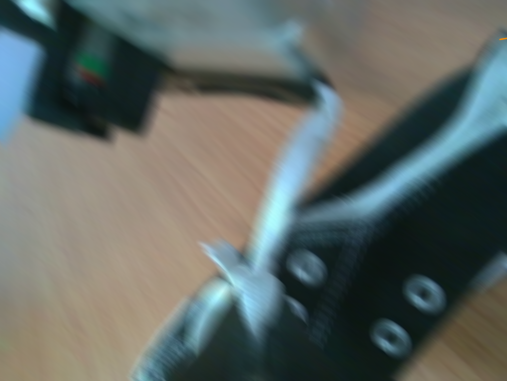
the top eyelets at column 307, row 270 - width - 10 millimeters
